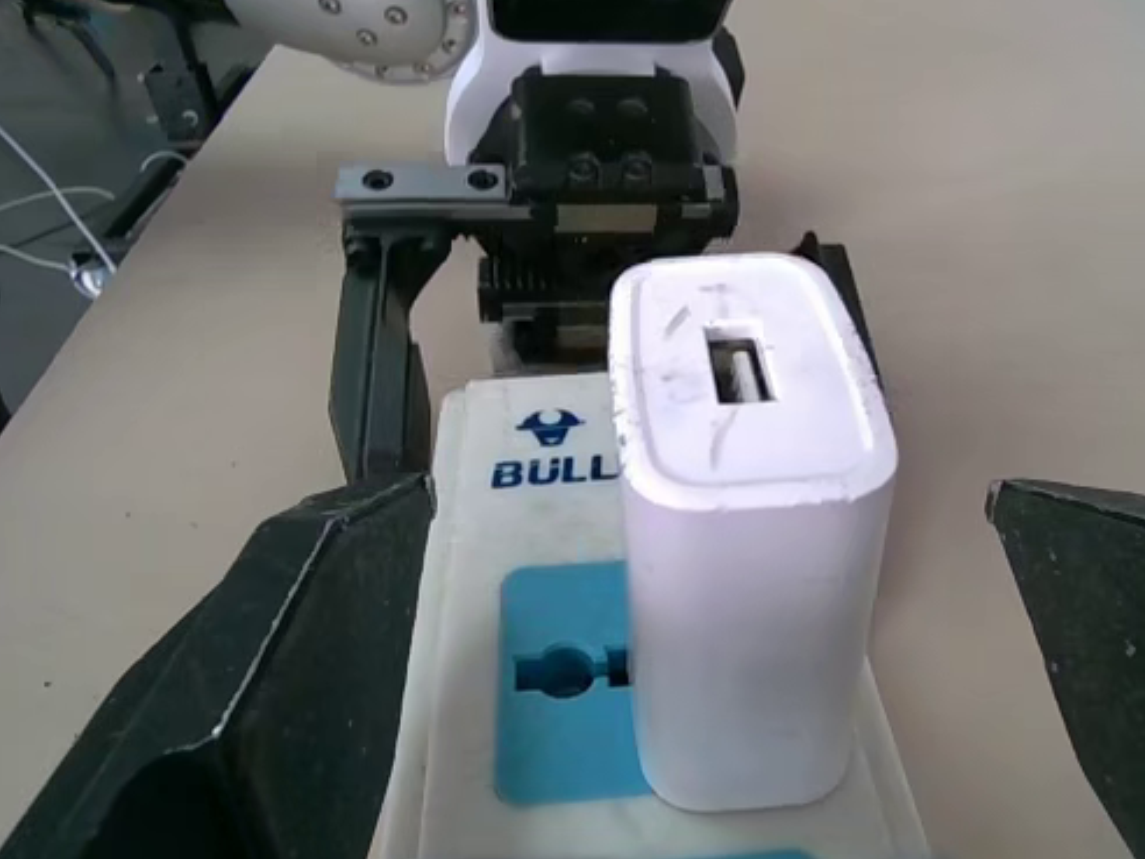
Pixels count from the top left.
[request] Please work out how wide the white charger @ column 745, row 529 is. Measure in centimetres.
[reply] 2.5 centimetres.
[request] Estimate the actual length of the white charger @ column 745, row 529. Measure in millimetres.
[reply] 61 millimetres.
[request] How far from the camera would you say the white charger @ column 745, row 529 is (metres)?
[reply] 0.081 metres.
